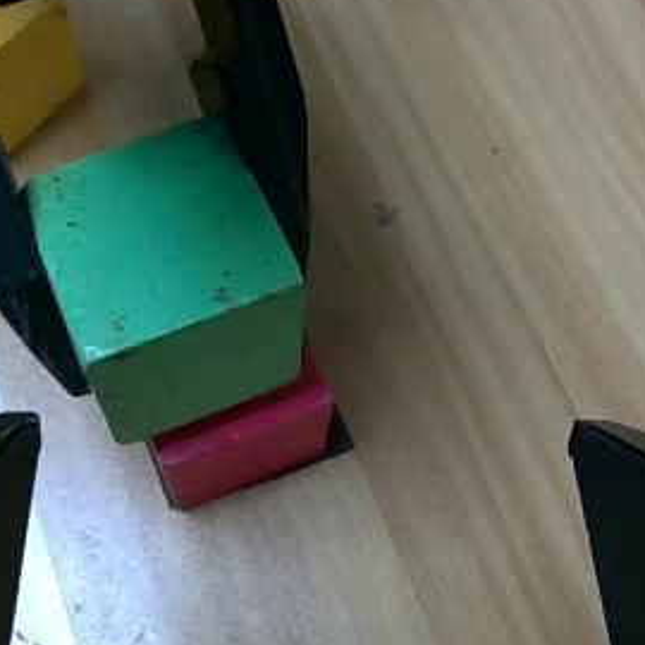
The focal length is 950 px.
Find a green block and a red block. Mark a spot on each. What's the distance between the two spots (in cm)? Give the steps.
Green block: at (173, 271), depth: about 17.3 cm
Red block: at (235, 450), depth: about 21.3 cm
Offset in the image plane: about 3.7 cm
Depth offset = 21.3 - 17.3 = 4.0 cm
Total distance = sqrt(offset in the image plane^2 + depth offset^2) = sqrt(3.7^2 + 4.0^2) = 5.4 cm
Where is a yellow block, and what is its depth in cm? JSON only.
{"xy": [13, 70], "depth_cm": 26.1}
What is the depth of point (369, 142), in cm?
28.1
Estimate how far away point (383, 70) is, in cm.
28.9
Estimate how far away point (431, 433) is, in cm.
24.7
